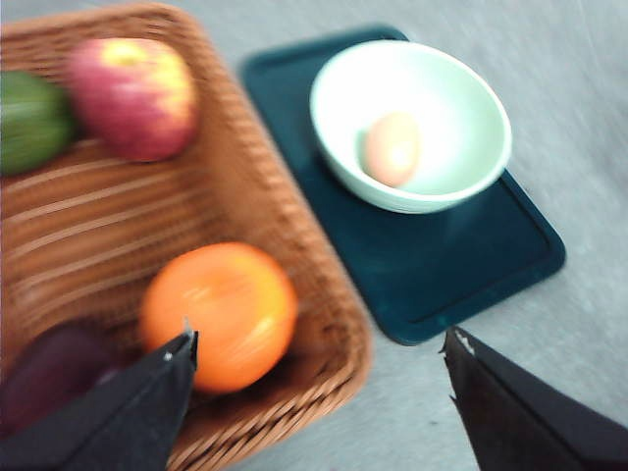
- Answer this for the image: the spot at pixel column 67, row 388 closer to the camera than the red-yellow apple?
= yes
- Say how far the spot at pixel column 144, row 185 is from the spot at pixel column 114, row 437. Report lengths in cm. Digits only.
= 25.0
- Where in the image do you see the basket, and how far from the camera (in cm)?
= column 246, row 196, 28.3 cm
- In this picture, how far from the camera is the green fruit, in cm? Digits only.
= 26.6
